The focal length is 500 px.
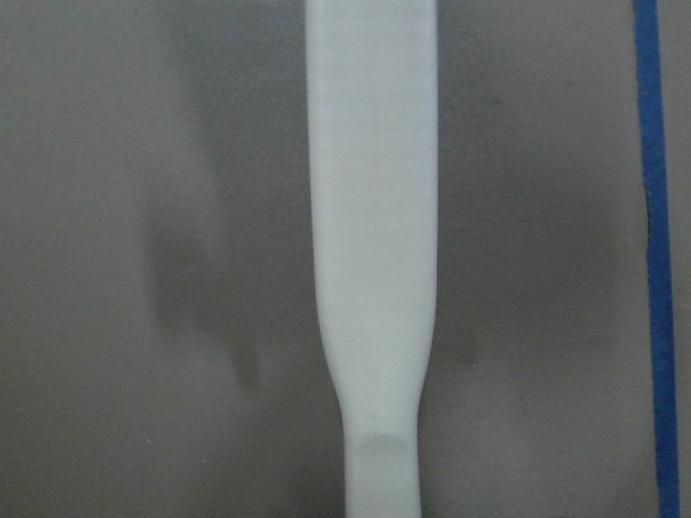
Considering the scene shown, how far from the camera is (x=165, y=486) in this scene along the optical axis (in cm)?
21.9

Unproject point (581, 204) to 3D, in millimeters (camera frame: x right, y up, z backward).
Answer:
(96, 22, -203)

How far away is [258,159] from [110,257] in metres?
0.074

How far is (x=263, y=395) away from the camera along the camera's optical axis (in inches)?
8.41

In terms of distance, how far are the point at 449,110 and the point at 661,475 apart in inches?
7.23

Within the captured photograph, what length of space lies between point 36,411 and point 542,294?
22.2 centimetres

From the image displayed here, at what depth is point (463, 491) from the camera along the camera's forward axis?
0.719ft

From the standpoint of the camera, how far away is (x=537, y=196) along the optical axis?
20.3 cm

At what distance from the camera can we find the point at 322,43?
7.42 inches

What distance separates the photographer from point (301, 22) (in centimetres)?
19.4

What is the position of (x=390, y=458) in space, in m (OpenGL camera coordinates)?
(0.018, -0.083, -0.206)

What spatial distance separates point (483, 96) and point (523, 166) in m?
0.032

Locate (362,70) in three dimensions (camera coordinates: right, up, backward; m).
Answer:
(0.006, 0.071, -0.189)

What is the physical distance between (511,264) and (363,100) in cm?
9.0

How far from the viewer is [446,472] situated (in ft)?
0.716

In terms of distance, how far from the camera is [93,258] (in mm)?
206

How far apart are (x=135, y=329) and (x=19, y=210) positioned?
0.067 meters

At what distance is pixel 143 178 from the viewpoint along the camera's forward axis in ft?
0.662
